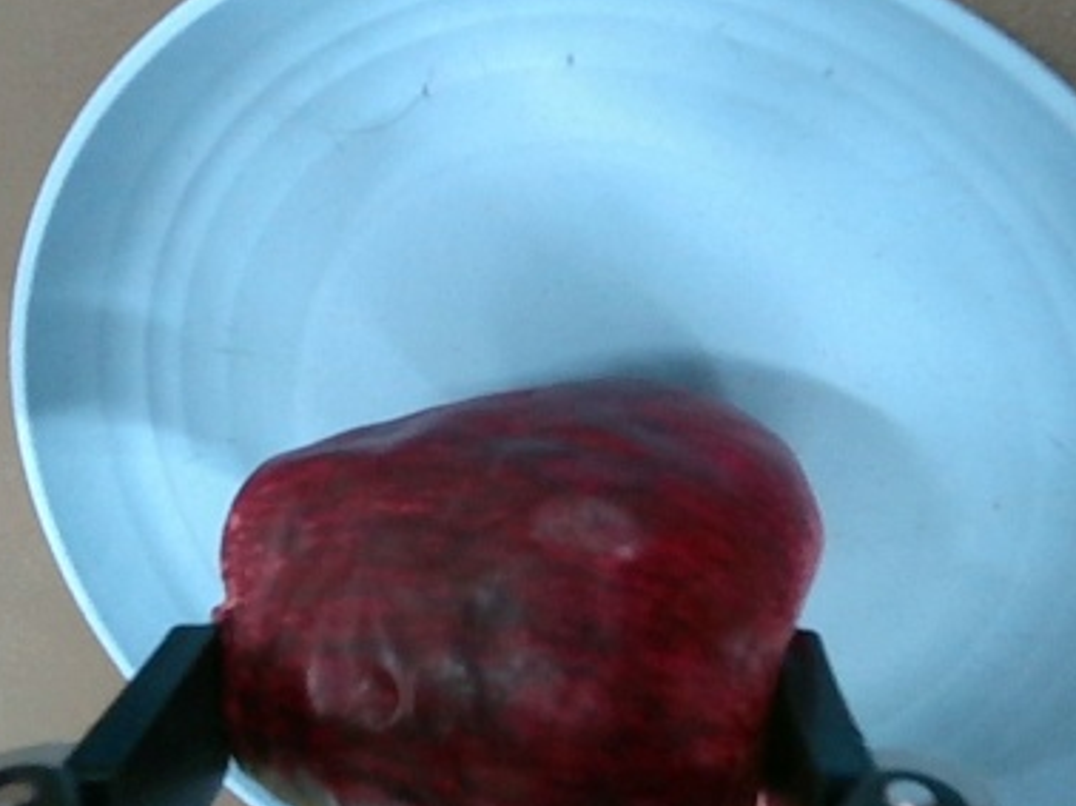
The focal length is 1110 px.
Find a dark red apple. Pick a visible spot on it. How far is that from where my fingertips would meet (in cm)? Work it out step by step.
Where the fingertips would meet: pixel (492, 708), depth ≈ 16.4 cm
Dark red apple: pixel (510, 608), depth ≈ 12.5 cm
Forward = object depth - fingertip depth = 12.5 - 16.4 = -3.9 cm
Right of the fingertips ≈ 0.5 cm
Down from the fingertips ≈ -2.6 cm
Total distance = √(forward² + right² + down²) = √((-3.9)² + 0.5² + (-2.6)²) = 4.7 cm
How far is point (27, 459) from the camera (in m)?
0.19
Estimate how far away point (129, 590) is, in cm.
20.8
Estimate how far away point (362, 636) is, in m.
0.13
